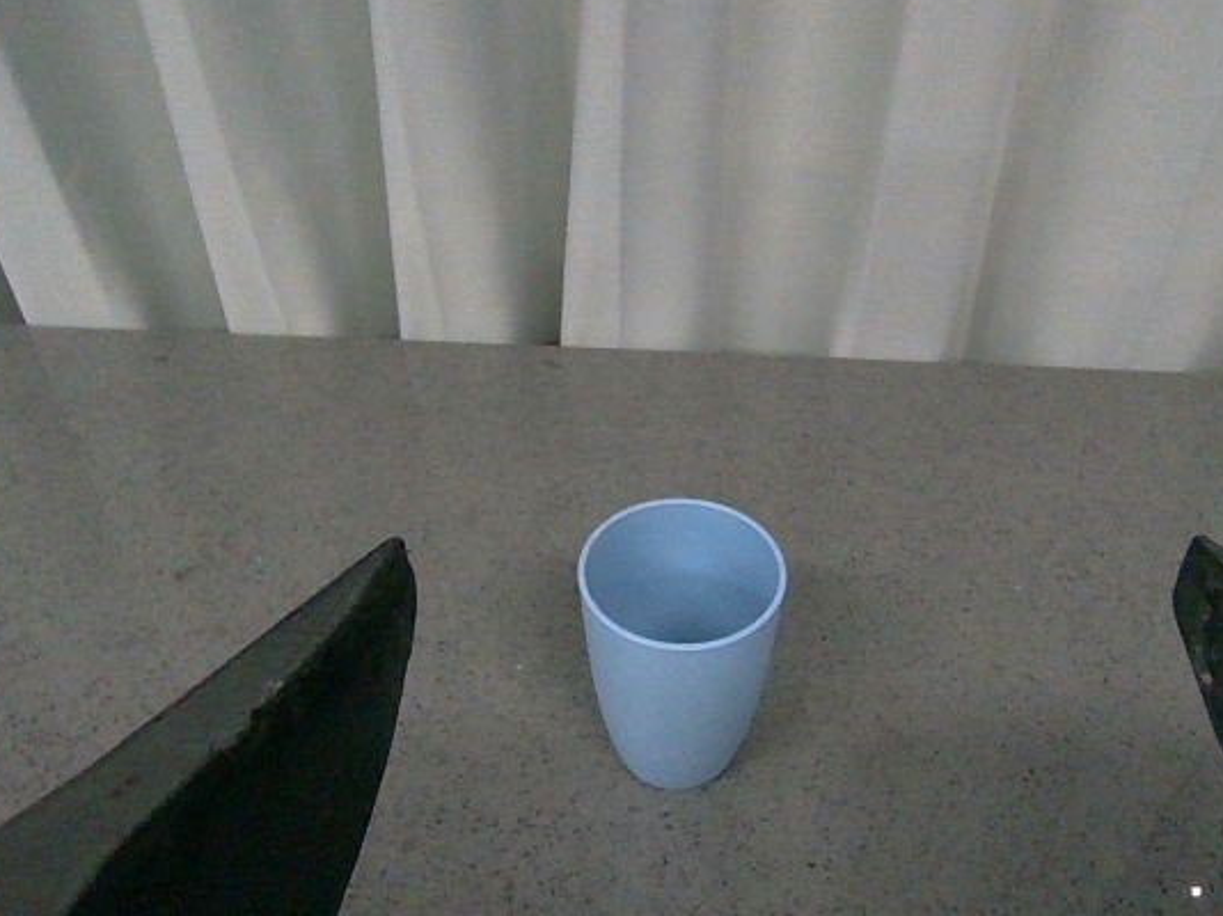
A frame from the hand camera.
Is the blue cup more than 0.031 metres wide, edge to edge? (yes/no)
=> Yes.
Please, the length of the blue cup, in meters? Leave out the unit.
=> 0.116
